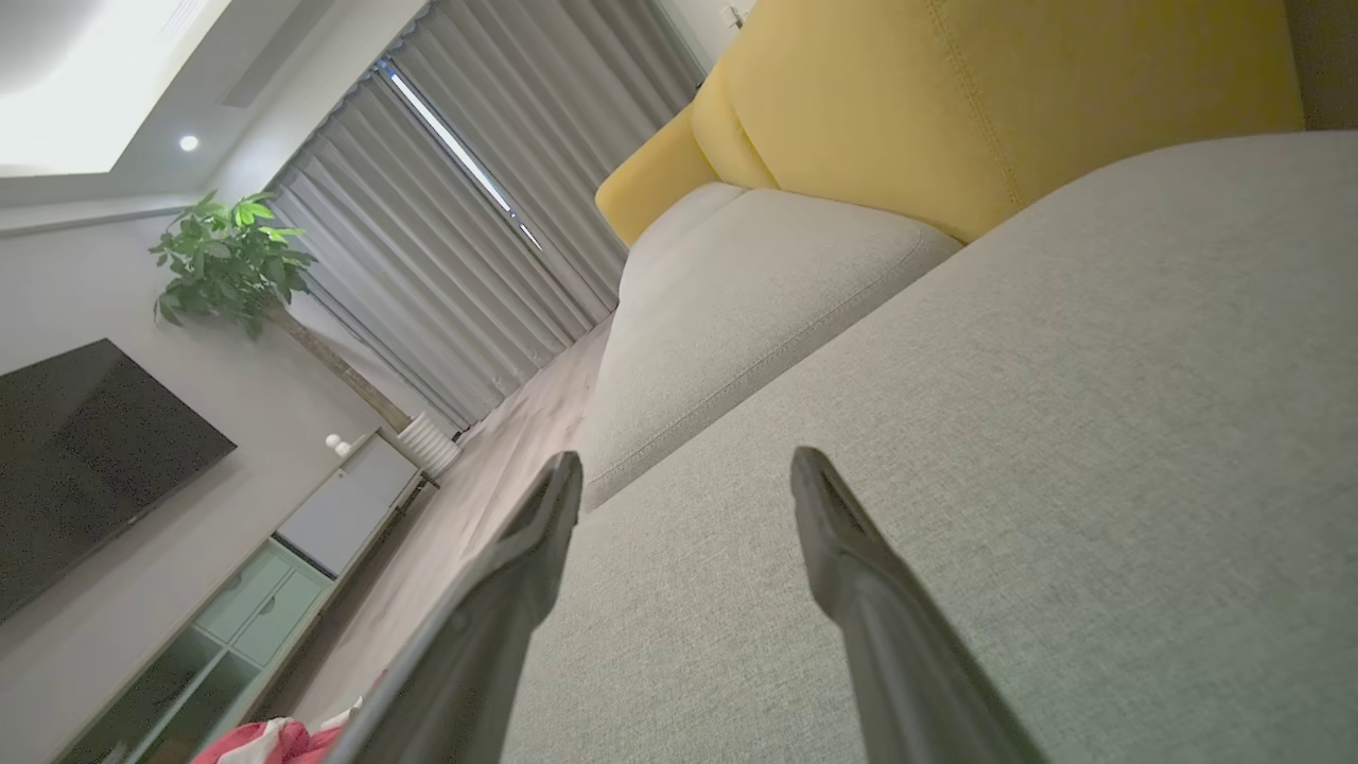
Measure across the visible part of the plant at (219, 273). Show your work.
True span ≈ 75.5 cm
Endpoints: (165, 320), (278, 225)
Span in pixels = √((278 − 165)² + (320 − 225)²) = 148 px
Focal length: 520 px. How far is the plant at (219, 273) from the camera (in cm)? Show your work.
Distance from the camera = focal length × true span / span in pixels = 520 × 75.5 / 148 = 265.3 cm
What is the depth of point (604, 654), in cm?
30.4
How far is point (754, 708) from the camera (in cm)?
22.0
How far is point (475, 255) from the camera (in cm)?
350.8
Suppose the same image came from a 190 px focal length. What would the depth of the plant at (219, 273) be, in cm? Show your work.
Distance from the camera = focal length × true span / span in pixels = 190 × 75.5 / 148 = 96.9 cm
